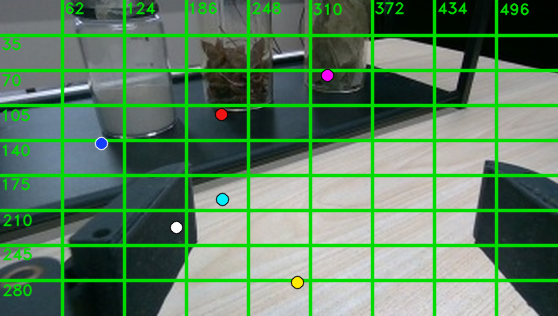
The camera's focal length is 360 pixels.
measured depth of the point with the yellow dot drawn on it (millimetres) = 165
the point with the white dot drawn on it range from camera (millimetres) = 92
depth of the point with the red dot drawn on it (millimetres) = 321
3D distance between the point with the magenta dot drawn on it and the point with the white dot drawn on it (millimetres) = 290
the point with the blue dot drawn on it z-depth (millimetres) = 274
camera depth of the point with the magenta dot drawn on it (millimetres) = 354
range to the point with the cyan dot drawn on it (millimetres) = 224
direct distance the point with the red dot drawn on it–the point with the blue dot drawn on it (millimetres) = 96
